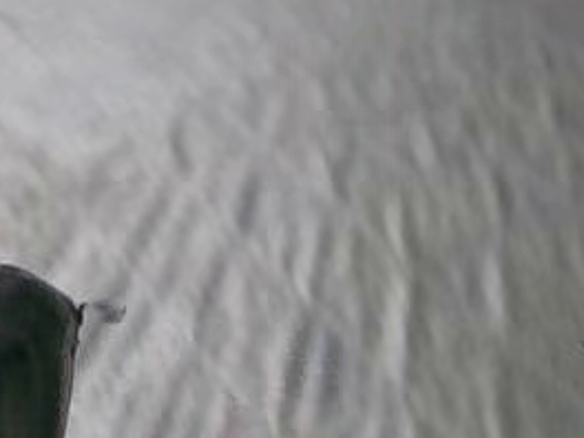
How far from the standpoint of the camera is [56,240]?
2.201 ft

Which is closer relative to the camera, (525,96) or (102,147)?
(102,147)

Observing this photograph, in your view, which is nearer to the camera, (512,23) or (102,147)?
(102,147)

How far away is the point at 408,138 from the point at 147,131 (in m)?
0.240

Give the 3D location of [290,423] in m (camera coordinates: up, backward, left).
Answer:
(-0.127, -0.549, 0.001)

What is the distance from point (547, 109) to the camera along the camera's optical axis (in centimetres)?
91.8

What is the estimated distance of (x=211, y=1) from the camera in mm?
1049

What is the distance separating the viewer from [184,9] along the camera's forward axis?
1.020 meters

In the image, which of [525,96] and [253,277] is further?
[525,96]

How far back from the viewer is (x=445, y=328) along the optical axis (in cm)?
63.6

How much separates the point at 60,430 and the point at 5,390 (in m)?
0.024

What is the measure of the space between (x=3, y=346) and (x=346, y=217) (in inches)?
25.98

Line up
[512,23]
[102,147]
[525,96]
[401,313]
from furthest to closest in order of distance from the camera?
[512,23] → [525,96] → [102,147] → [401,313]

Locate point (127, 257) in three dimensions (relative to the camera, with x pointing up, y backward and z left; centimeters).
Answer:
(-3.0, -66.2, 12.3)

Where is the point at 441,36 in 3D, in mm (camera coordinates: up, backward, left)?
(204, -1034, -167)

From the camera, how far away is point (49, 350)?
88mm

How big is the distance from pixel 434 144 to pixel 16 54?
42.3cm

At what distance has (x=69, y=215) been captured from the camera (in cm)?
69.8

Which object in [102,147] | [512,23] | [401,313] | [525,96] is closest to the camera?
[401,313]

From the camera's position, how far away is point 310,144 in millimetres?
818

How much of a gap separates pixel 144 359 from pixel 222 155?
0.839 feet

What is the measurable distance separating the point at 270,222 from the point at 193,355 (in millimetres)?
162

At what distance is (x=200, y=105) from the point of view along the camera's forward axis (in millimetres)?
852
